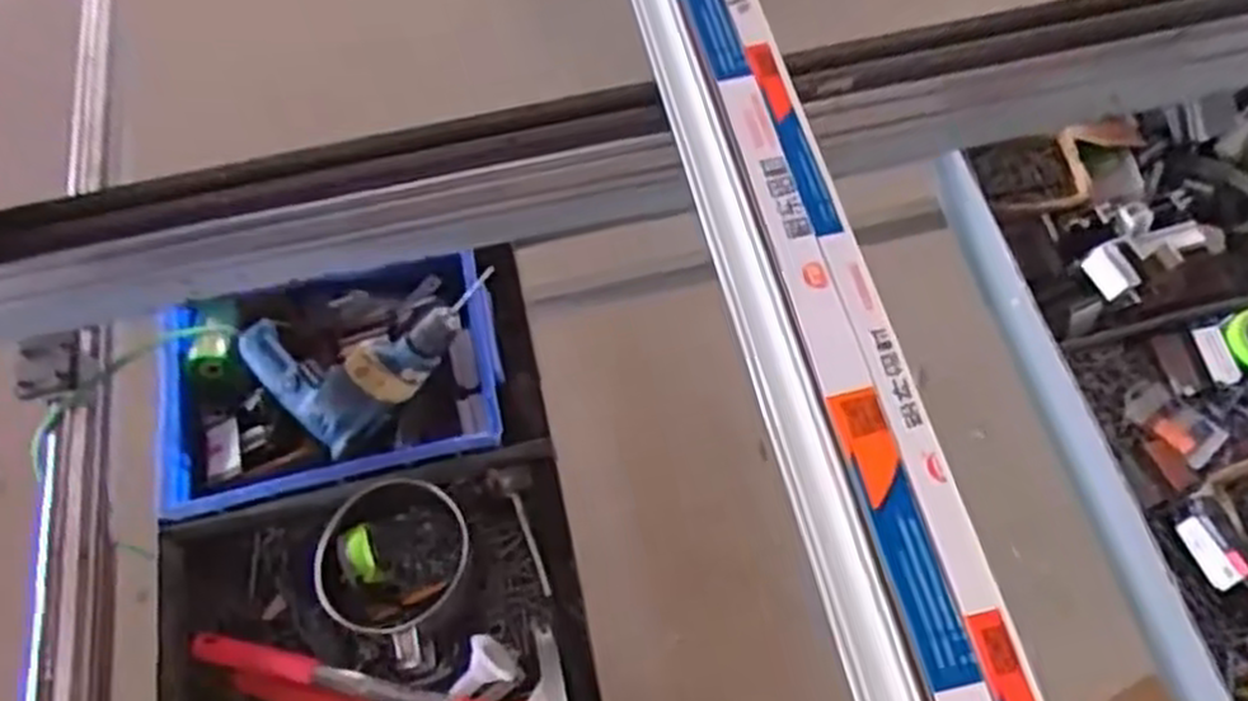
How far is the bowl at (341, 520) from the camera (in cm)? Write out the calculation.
Edge pixels: (313, 556), (470, 555)
Physical size ≈ 15.3 cm
Size in the image = √((470 − 313)² + (556 − 555)²) = 157 px
Focal length ≈ 910 px
Distance = focal length × physical size / size in the image = 910 × 15.3 / 157 = 88.7 cm
